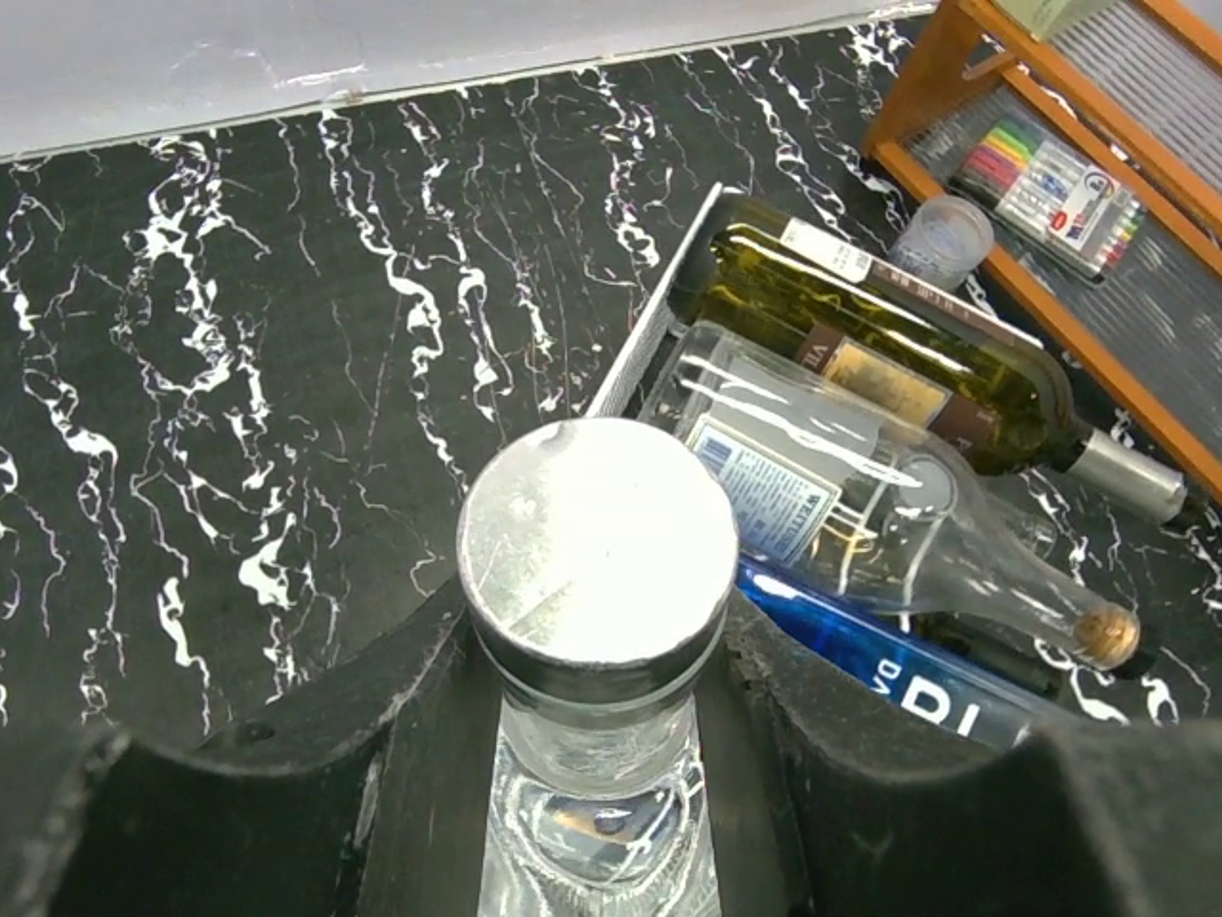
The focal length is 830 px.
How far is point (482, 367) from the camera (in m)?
0.558
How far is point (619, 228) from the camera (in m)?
0.620
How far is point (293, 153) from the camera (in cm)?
60.6
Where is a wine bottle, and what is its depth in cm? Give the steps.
Pixel: (890, 339)
Edges: (695, 245), (1199, 504)
Apparent span = √((1199 − 695)² + (504 − 245)²) = 567 px
Physical span ≈ 29.4 cm
Distance from the camera = focal length × physical span / apparent span = 830 × 29.4 / 567 = 43.0 cm
